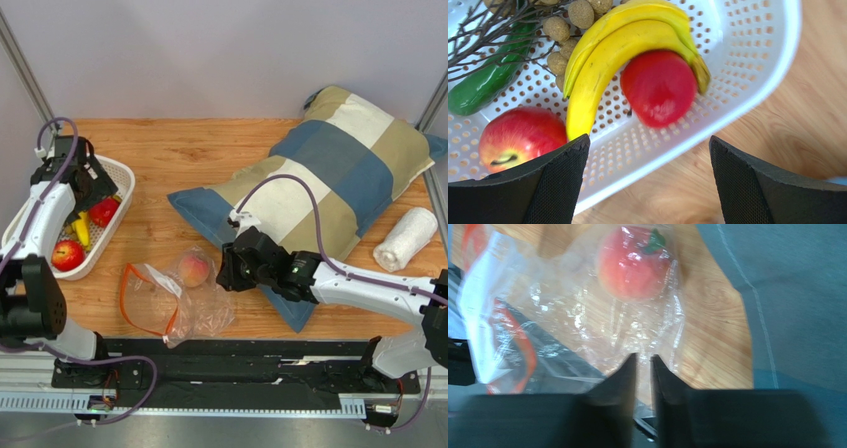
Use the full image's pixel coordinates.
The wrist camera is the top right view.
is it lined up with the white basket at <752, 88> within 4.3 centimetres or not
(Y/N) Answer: N
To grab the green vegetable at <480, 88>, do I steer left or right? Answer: left
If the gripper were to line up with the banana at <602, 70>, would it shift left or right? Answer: left
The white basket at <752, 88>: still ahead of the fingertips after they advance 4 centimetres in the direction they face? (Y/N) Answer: Y
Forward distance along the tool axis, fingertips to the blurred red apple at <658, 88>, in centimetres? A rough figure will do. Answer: around 6 centimetres
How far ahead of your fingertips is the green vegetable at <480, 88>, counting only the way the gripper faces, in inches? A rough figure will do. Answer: around 3 inches
